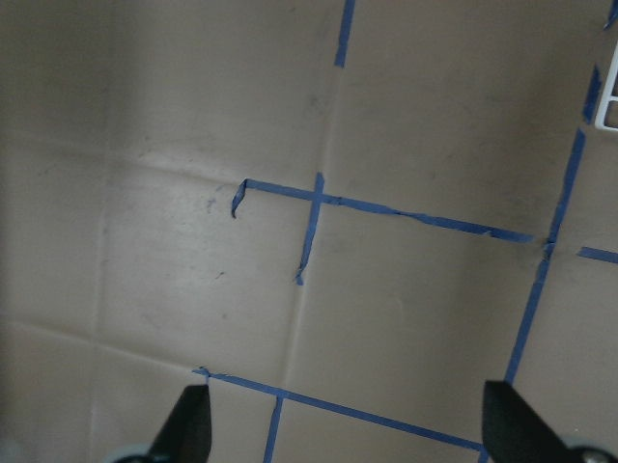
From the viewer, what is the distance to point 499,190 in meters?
0.449

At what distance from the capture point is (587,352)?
1.519 ft

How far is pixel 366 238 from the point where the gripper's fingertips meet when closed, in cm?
33.0

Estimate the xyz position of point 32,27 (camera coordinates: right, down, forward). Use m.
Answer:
(-0.316, -0.232, 0.506)

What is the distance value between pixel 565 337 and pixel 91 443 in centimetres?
60.8

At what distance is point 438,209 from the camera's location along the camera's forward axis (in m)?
0.463

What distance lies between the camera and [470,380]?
0.492 metres

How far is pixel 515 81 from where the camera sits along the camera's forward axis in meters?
0.427

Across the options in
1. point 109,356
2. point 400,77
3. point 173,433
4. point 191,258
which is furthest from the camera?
point 109,356

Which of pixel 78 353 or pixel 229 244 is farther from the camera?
pixel 78 353

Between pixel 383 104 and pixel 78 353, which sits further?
pixel 78 353

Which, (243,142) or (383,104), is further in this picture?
(243,142)

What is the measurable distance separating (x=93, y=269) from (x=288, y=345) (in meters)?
0.258

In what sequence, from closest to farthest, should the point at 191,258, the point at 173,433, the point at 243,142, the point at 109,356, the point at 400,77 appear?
1. the point at 173,433
2. the point at 400,77
3. the point at 243,142
4. the point at 191,258
5. the point at 109,356

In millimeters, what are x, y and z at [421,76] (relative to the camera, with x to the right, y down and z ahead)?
(109, -153, 442)

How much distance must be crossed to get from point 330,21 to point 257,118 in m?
0.121

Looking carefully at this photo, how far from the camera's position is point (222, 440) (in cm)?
56.8

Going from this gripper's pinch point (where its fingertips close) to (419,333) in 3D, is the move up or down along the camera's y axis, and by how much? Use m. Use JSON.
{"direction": "down", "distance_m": 0.054}

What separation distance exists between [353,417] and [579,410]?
9.57 inches

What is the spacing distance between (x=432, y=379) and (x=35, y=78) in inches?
22.41

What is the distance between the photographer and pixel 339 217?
1.588 feet

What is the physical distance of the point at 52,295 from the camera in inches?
22.52

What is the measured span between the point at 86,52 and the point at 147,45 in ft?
0.245

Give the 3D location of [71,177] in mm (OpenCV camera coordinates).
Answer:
(-284, -65, 533)

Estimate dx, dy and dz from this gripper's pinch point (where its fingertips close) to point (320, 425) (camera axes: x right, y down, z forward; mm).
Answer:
(-1, 175, 377)

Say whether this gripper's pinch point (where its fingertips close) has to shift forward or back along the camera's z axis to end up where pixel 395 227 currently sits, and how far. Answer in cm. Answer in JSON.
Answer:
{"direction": "forward", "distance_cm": 31.5}

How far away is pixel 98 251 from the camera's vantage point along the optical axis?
54.6 cm
